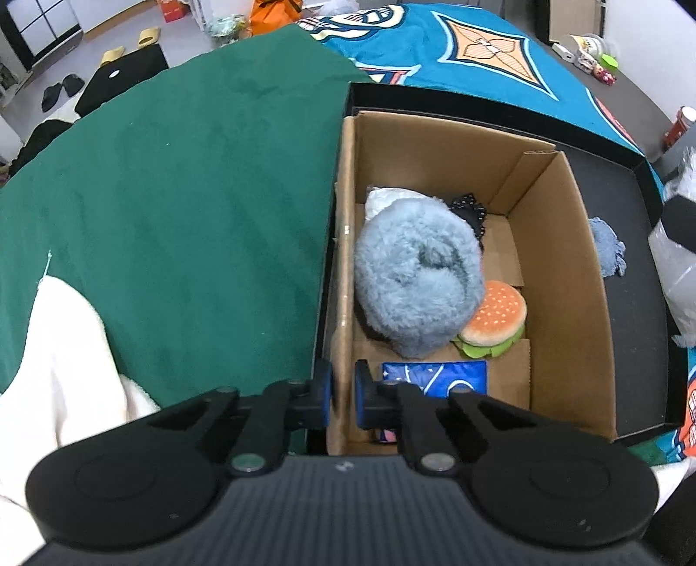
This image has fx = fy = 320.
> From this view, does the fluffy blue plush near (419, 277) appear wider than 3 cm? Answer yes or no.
yes
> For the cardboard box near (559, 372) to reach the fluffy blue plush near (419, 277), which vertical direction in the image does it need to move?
up
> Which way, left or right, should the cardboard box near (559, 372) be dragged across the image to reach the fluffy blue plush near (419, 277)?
left
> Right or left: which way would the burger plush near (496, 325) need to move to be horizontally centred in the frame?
left
